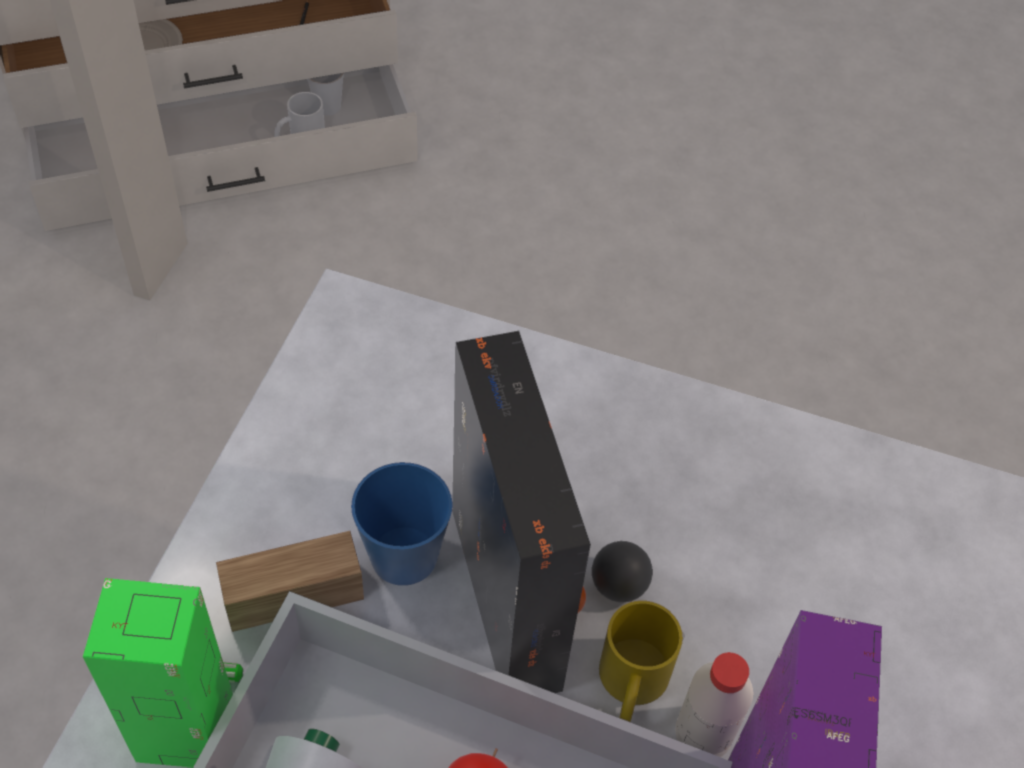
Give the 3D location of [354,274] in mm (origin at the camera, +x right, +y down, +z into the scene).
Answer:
(-293, -204, 2522)

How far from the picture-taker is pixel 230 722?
110.6cm

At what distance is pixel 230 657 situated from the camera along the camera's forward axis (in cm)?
121.6

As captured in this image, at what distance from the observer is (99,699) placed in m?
1.19

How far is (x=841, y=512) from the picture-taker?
1.33 meters

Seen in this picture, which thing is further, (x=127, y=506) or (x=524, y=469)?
(x=127, y=506)

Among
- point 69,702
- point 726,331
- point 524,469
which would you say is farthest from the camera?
point 726,331

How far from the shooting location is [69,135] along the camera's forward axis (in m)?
2.69

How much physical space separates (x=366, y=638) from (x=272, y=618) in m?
0.11

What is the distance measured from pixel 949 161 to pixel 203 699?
85.23 inches

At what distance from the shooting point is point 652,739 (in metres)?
1.11

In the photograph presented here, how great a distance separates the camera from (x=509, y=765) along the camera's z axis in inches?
45.93

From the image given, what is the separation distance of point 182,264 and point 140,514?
53.5 centimetres

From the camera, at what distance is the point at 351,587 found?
122.8cm

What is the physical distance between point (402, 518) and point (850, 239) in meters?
1.60

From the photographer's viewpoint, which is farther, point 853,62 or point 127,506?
point 853,62

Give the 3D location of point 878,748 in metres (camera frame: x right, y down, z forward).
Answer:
(0.323, 0.321, 1.194)
